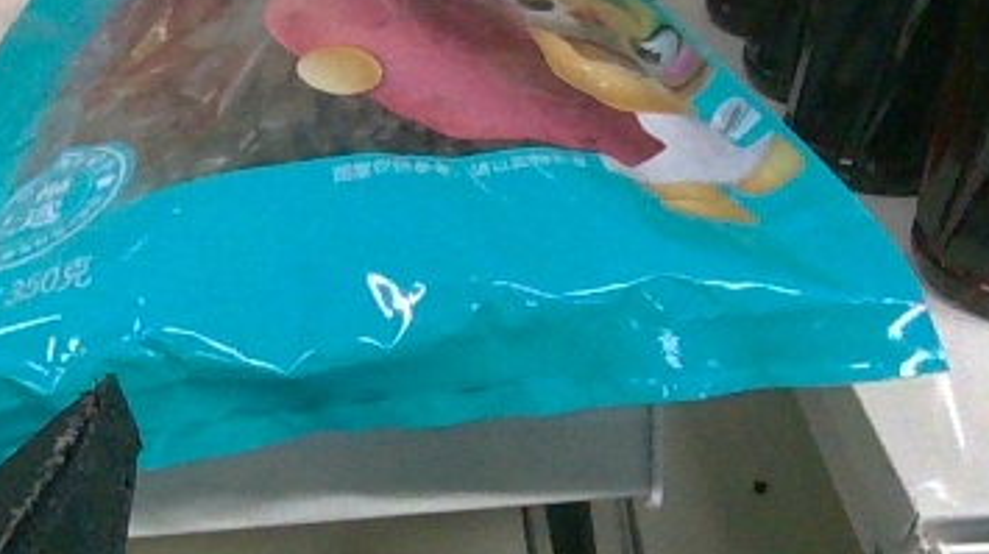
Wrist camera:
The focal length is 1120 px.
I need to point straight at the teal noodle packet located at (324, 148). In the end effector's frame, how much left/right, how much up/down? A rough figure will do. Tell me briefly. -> Go 4 cm left and 4 cm down.
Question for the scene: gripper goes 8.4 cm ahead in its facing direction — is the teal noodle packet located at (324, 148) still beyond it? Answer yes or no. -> yes
